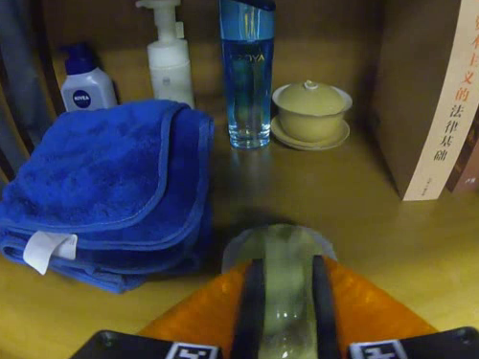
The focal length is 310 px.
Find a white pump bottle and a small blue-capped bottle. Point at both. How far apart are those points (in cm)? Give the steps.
White pump bottle: pixel (167, 50), depth: about 29.2 cm
Small blue-capped bottle: pixel (248, 11), depth: about 25.3 cm
Difference across the image: about 9.1 cm
Depth difference = 29.2 - 25.3 = 3.9 cm
Straight-line distance = sqrt(difference across the image^2 + depth difference^2) = sqrt(9.1^2 + 3.9^2) = 9.9 cm
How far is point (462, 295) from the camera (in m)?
0.184
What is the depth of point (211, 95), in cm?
36.9
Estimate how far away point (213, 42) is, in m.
0.329
